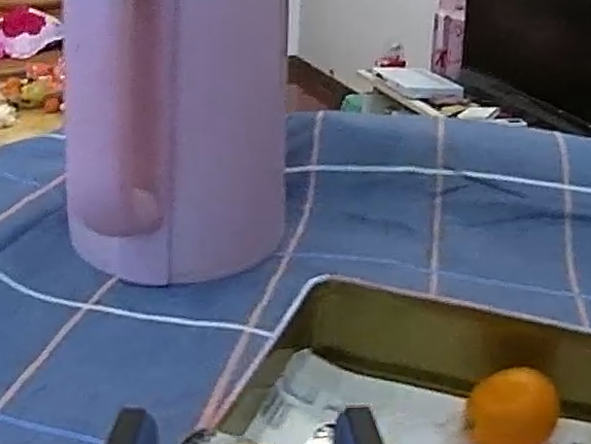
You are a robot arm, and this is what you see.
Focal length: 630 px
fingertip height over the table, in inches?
3.2
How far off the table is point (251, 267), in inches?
0.0
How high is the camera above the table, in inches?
6.9
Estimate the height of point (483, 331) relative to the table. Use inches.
1.4
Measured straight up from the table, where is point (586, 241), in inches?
0.7
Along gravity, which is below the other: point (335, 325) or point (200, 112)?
point (335, 325)
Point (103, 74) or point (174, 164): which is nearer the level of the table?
point (174, 164)
